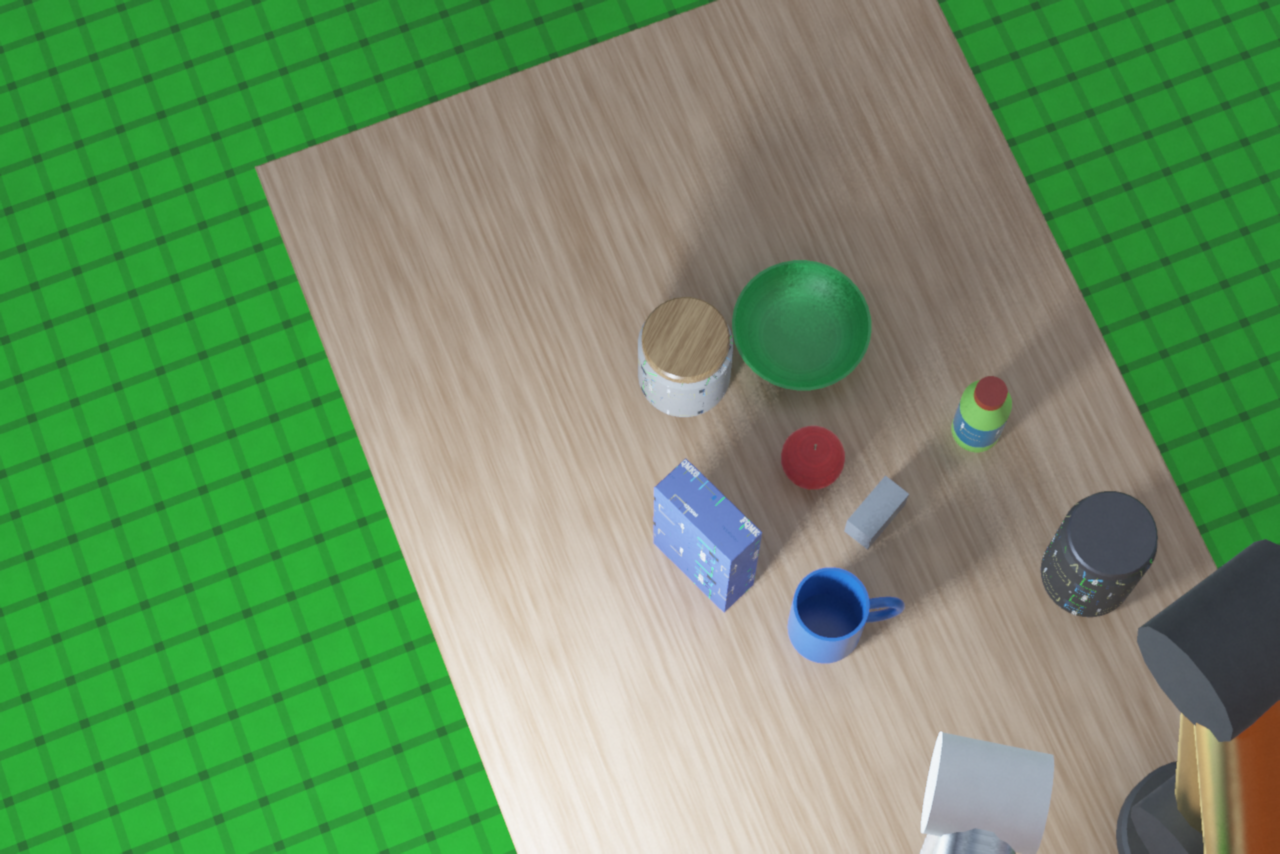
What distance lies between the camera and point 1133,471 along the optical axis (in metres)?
2.31

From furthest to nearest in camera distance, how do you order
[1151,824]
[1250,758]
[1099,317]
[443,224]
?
[1099,317] → [443,224] → [1151,824] → [1250,758]

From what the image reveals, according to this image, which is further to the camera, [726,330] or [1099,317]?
[1099,317]

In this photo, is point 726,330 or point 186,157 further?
point 186,157

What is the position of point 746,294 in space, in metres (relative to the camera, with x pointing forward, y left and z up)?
(2.341, -0.104, 0.129)

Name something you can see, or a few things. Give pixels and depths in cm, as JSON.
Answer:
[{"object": "jar", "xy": [684, 357], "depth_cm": 224.0}, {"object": "bottle", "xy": [981, 414], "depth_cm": 223.8}]

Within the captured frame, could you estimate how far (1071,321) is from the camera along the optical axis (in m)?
2.36

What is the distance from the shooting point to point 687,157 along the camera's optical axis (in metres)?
2.42

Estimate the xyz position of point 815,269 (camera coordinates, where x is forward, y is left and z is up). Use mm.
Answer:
(2351, -171, 154)

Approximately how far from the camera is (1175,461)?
3095 mm

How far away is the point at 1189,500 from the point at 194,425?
128.3 centimetres

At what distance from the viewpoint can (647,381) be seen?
228.2 centimetres

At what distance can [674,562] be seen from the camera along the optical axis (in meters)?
2.28

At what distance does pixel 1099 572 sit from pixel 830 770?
31.1 cm

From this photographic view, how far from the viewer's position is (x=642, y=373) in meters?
2.28

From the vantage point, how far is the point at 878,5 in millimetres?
2474

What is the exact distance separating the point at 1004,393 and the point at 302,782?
1.16 metres

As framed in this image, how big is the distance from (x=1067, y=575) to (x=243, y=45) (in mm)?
1584
